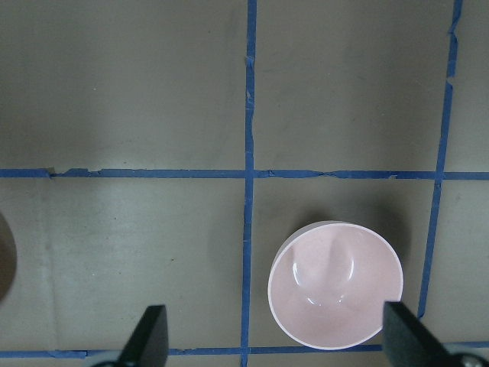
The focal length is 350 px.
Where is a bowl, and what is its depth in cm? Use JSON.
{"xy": [335, 273], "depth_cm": 45.1}
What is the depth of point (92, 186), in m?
0.415
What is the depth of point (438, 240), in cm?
45.4
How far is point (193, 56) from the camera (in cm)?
39.4
